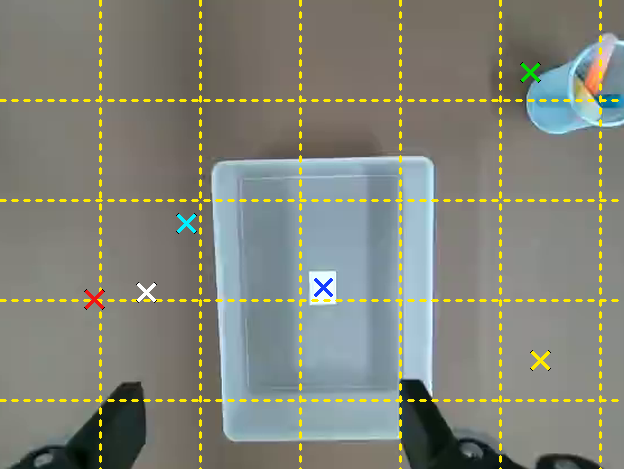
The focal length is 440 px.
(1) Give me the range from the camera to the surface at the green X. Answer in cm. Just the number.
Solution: 55
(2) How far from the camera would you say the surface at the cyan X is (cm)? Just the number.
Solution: 57
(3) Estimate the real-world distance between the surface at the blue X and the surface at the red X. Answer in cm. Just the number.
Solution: 31
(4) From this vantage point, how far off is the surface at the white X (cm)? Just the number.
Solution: 58
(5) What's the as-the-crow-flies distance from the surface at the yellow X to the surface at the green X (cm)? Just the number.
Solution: 38
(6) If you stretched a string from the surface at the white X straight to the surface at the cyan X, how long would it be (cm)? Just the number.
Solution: 11
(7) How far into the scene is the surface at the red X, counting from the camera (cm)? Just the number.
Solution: 58
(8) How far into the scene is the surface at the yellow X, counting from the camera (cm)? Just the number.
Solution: 59
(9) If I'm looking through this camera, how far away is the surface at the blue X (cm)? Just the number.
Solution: 58
